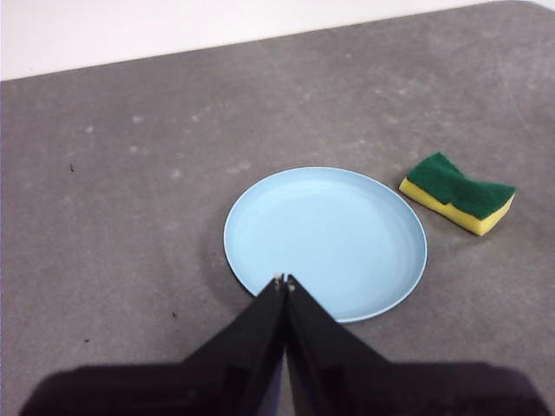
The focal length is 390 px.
The distance between the lens and the plate located at (327, 240) is 41.6cm.
The distance from the camera to the point at (340, 82) comes out to 66.5cm.
The Euclidean distance from the cloth located at (459, 193) to the plate located at (327, 240) measures 15.8cm.
Depth-wise, the point at (183, 83) exceeds the point at (354, 354) by 57.5cm.
